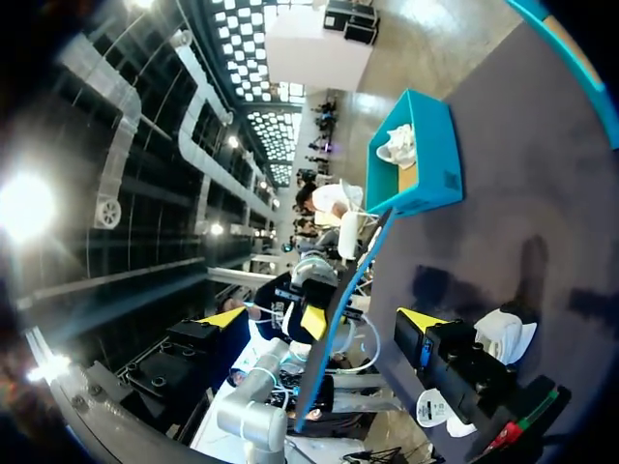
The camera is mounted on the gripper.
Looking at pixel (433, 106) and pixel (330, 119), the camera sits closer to pixel (433, 106).
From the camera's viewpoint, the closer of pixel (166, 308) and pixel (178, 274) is pixel (166, 308).
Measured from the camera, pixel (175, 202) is 4.5 meters away.
